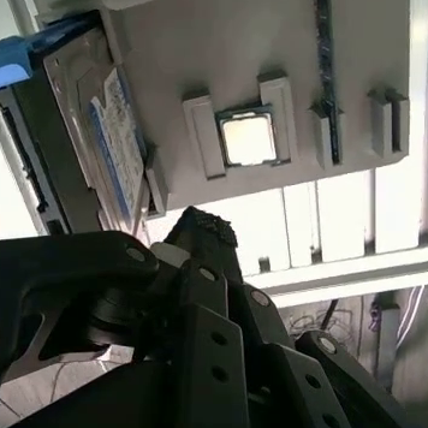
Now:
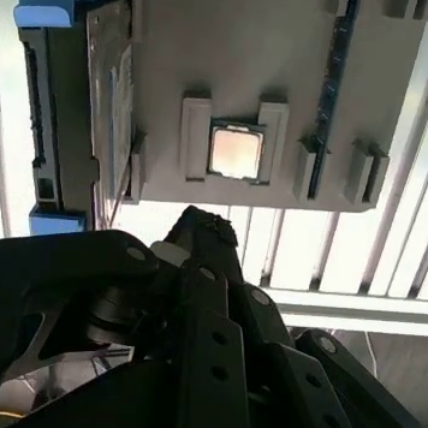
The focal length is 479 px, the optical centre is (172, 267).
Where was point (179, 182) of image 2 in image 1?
[202, 183]
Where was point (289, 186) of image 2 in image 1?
[312, 157]
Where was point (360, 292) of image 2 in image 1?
[420, 244]
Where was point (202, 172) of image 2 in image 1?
[221, 168]
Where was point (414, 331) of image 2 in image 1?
out of view
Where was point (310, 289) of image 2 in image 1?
[366, 253]
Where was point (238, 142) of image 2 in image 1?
[248, 128]
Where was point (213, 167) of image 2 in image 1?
[231, 160]
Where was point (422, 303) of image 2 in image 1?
out of view
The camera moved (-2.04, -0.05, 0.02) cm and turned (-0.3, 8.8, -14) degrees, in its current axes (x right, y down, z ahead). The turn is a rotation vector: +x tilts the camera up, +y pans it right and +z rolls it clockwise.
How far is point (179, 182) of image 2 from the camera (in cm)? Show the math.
Match in image 1: (202, 183)
Lens distortion: small
Without the rotation = (202, 183) rotated by (0.3, -8.8, 14) degrees = (149, 181)
Parallax in x = 149 - 179 = -30 px
Pixels from centre = 149 - 172 = -23 px
Depth = (focal length · move right - pixels from centre · move ahead) / parallax = (479 · (-2.04) - (-23) · 0.02) / (-30) = (-977.16 - (-0.46)) / (-30) = -976.7 / (-30) = 32.6 cm
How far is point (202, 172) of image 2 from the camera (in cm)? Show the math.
Match in image 1: (221, 168)
Lens distortion: small
Without the rotation = (221, 168) rotated by (0.3, -8.8, 14) degrees = (171, 172)
Parallax in x = 171 - 202 = -31 px
Pixels from centre = 171 - 172 = -1 px
Depth = (focal length · move right - pixels from centre · move ahead) / parallax = (479 · (-2.04) - (-1) · 0.02) / (-31) = (-977.16 - (-0.02)) / (-31) = -977.14 / (-31) = 31.5 cm
